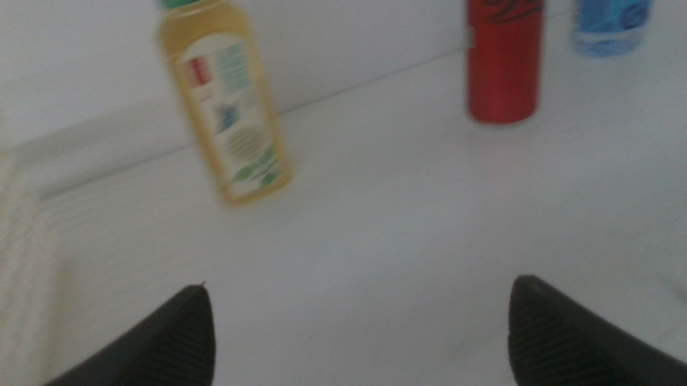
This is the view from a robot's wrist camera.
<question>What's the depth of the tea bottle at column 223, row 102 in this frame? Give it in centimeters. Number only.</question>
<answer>33.6</answer>
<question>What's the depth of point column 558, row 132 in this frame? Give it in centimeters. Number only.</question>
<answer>39.2</answer>
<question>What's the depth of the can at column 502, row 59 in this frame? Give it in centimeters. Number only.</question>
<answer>34.6</answer>
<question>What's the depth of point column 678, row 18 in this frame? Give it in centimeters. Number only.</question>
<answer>52.3</answer>
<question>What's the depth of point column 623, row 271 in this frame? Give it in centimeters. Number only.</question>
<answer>26.5</answer>
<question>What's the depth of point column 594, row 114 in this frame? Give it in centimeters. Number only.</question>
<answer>40.3</answer>
